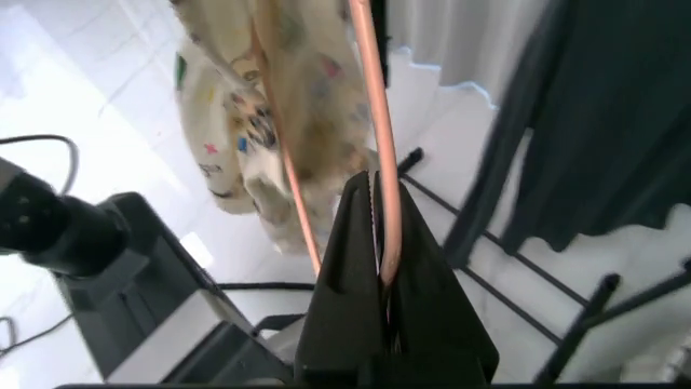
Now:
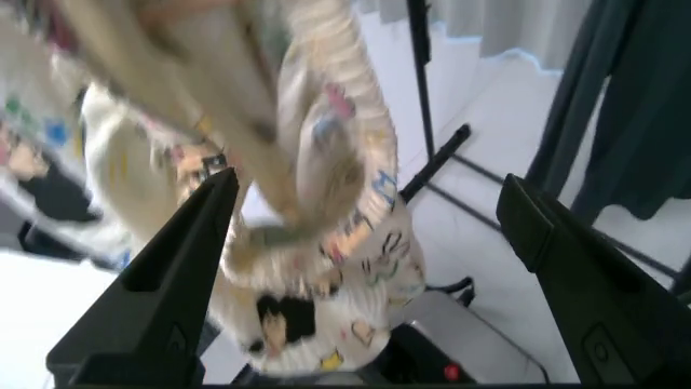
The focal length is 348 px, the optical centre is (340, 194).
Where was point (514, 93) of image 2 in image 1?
[465, 123]
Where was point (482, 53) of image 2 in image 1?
[441, 81]
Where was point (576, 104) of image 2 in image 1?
[502, 149]
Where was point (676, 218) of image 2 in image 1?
[585, 253]
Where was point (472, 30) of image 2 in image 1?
[433, 60]
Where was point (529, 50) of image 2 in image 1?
[482, 85]
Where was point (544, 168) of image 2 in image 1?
[476, 199]
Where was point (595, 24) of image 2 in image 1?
[518, 85]
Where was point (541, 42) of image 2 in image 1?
[492, 80]
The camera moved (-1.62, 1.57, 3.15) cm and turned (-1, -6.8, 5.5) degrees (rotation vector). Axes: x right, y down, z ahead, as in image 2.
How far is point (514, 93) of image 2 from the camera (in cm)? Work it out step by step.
Same point in image 1: (465, 123)
Lens distortion: small
Corrected for the turn = (465, 123) rotated by (1, 6.8, -5.5) degrees = (506, 98)
Parallax in x = 506 - 514 = -8 px, too small to triangulate
Depth ≈ 128.9 cm
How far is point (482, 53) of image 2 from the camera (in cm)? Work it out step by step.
Same point in image 1: (441, 81)
Lens distortion: small
Corrected for the turn = (441, 81) rotated by (1, 6.8, -5.5) degrees = (476, 58)
Parallax in x = 476 - 482 = -6 px, too small to triangulate
Depth ≈ 139.9 cm
